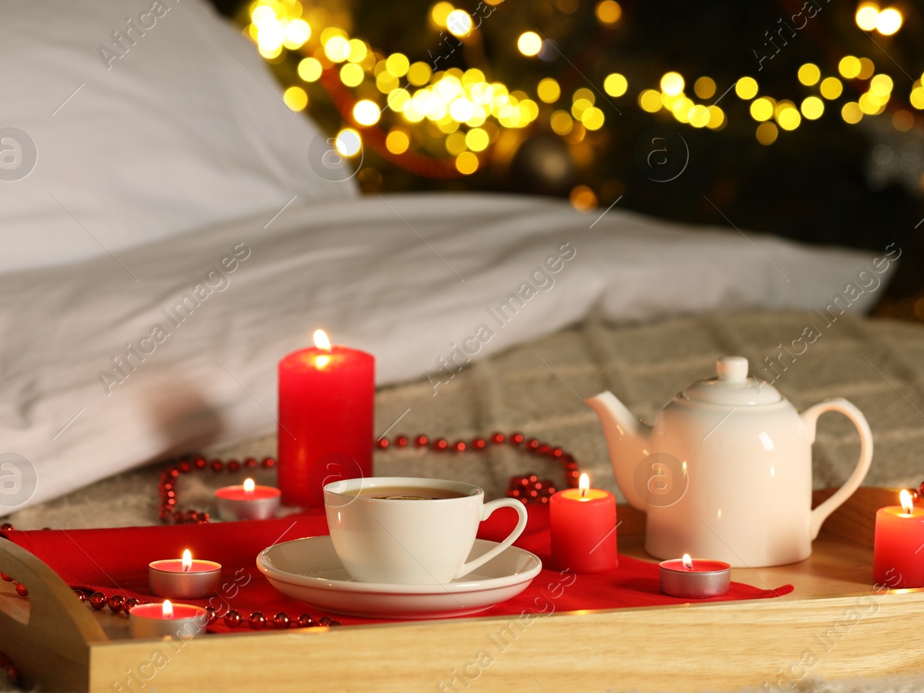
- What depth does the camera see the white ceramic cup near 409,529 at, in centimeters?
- Its depth is about 99.4 centimeters.
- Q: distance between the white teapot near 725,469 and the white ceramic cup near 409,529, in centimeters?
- It's about 20.6 centimeters.
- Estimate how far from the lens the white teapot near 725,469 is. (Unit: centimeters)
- About 110.5 centimeters.
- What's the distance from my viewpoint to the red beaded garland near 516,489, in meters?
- Approximately 1.244 meters.
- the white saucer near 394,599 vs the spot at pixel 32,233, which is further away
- The spot at pixel 32,233, I'd say.
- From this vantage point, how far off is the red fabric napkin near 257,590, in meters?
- Looks like 1.049 meters.
